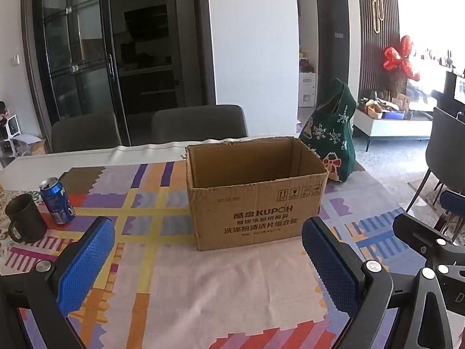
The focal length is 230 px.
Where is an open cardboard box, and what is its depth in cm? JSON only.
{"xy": [256, 194], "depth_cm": 33.8}
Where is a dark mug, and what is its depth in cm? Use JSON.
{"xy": [24, 223], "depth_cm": 38.0}
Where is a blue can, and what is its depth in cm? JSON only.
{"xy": [57, 201], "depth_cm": 43.6}
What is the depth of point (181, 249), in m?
0.406
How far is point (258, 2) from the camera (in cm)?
122.6
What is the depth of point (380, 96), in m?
2.072
